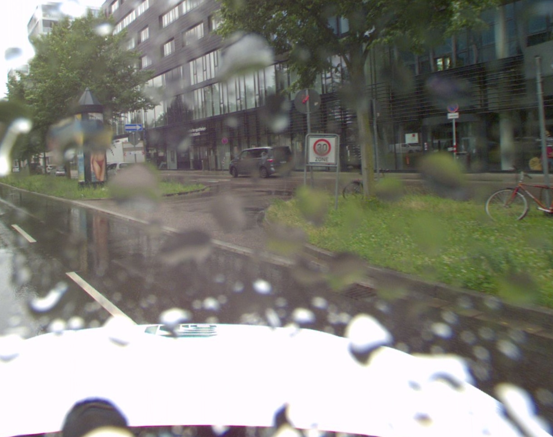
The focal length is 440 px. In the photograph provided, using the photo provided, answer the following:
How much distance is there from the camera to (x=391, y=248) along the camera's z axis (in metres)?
6.41

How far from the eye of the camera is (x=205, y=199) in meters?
16.3

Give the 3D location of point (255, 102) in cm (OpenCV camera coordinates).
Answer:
(-178, -915, 3521)

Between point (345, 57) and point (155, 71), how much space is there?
17.8m

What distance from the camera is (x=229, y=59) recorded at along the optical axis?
1055 centimetres

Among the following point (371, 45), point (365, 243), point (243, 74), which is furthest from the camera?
point (243, 74)

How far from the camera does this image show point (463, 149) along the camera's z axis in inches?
901

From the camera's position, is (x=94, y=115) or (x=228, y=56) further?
(x=94, y=115)

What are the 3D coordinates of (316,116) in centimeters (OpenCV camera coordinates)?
(251, -683, 3075)

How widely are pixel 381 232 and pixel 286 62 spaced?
17.9 ft

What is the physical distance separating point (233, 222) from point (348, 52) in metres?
4.93

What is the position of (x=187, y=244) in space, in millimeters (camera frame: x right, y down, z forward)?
(-1670, 483, 8071)

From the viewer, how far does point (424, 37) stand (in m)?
8.83

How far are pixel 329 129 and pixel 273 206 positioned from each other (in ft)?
69.3

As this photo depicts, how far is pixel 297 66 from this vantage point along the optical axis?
40.0ft

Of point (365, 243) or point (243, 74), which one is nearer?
point (365, 243)

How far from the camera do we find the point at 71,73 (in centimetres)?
2298

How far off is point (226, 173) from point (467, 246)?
3022 centimetres

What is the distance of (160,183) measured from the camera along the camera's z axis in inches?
834

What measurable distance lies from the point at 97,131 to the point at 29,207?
139ft

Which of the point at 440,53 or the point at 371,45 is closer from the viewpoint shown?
the point at 371,45

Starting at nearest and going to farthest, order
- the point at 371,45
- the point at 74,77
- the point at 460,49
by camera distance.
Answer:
the point at 371,45 → the point at 74,77 → the point at 460,49

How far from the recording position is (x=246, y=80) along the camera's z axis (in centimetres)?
3560
